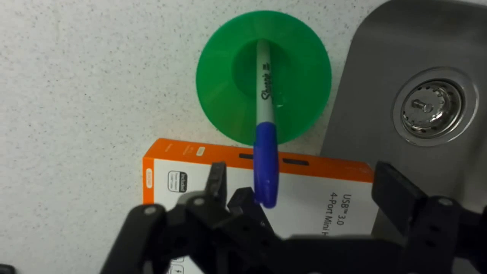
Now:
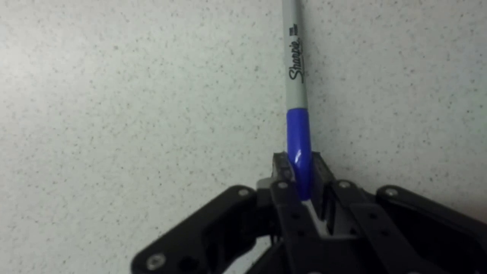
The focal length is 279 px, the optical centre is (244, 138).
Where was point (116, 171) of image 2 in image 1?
out of view
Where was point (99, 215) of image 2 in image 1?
out of view
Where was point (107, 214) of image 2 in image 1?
out of view
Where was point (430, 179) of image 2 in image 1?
[165, 92]
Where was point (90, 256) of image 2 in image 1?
out of view
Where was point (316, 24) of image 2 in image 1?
out of view
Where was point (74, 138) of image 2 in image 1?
out of view
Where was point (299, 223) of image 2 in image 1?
on the gripper
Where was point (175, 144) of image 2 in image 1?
out of view
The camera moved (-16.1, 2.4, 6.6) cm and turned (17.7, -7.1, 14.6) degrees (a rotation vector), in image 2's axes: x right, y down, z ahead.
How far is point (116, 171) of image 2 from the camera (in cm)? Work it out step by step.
Match in image 1: out of view, so can't triangulate
Estimated depth ~ 20.7 cm
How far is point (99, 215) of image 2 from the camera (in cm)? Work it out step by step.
Match in image 1: out of view, so can't triangulate
Estimated depth ~ 21.1 cm
